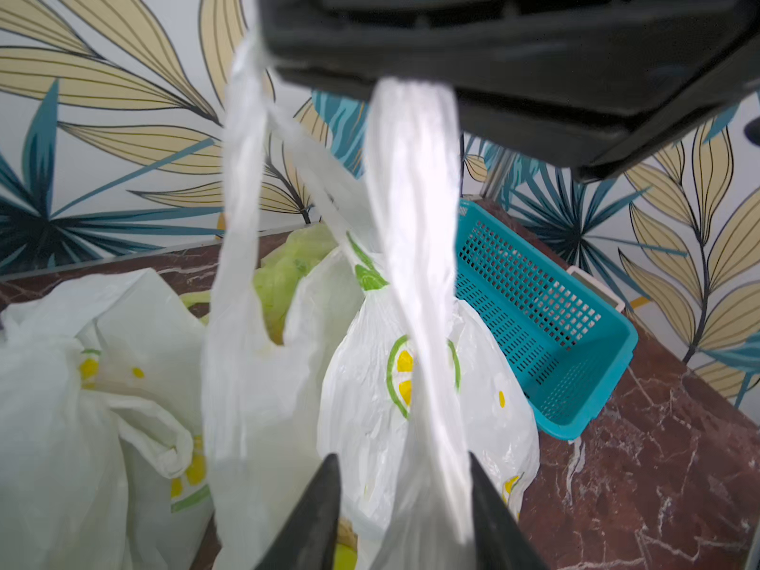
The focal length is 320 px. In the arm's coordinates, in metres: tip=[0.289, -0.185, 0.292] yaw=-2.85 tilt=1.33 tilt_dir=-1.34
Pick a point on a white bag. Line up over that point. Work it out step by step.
White bag: pixel (64, 499)
Where the gripper would land: (398, 464)
Offset right in the image ≈ -0.172 m
Offset up in the image ≈ 0.029 m, after correcting for the viewing angle (in raw pixels, the point is below the landing spot)
Image right, in the arm's axes = (cos(yaw), sin(yaw)) = (cos(-2.85), sin(-2.85)) = (-0.958, -0.287)
Image up, in the arm's axes = (-sin(yaw), cos(yaw)) = (0.287, -0.958)
Move = offset right × image right + offset up × image up = -0.172 × (-0.958, -0.287) + 0.029 × (0.287, -0.958) = (0.173, 0.022) m
Target = tip + move = (0.289, -0.185) + (0.173, 0.022) = (0.462, -0.163) m
Distance to move = √(0.173² + 0.022²) = 0.174 m
Lined up to begin with (within 0.02 m)? 0.174 ≥ 0.02, so no
